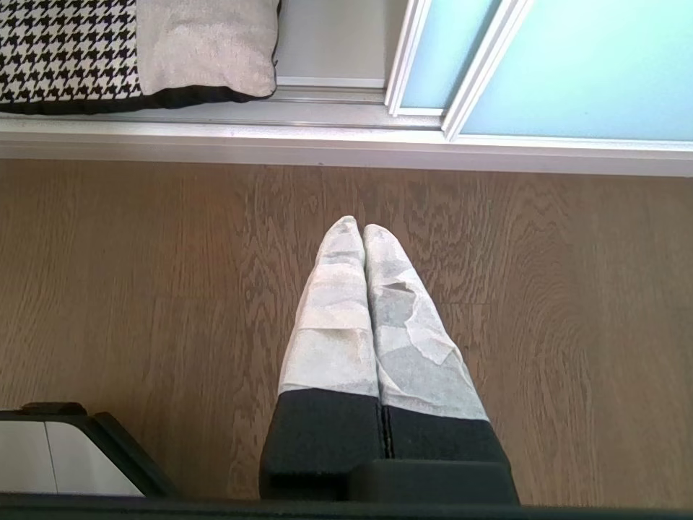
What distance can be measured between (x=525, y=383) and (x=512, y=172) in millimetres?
325

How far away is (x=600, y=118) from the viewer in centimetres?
64.5

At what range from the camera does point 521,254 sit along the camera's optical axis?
73.0 cm

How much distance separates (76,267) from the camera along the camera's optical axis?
0.68 meters

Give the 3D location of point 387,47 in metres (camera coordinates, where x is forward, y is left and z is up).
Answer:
(0.714, -0.061, 0.323)

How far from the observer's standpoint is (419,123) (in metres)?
0.70

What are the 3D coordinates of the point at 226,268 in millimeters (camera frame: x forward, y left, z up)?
(698, 183, -13)

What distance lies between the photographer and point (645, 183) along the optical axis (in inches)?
30.34

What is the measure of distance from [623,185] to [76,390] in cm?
88.7

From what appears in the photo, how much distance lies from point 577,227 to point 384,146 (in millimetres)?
326

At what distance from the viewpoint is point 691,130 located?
0.67 metres

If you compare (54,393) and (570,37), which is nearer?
(570,37)

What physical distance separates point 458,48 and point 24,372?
0.73 metres

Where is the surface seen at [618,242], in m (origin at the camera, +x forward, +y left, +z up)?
(0.744, -0.419, 0.027)

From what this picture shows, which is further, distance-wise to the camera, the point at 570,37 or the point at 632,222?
the point at 632,222

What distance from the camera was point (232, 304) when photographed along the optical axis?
0.69 metres

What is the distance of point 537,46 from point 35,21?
1.963ft

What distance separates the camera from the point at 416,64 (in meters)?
0.59

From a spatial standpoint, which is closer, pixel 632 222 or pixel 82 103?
pixel 82 103

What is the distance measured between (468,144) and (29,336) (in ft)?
2.32

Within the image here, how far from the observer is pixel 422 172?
2.471ft
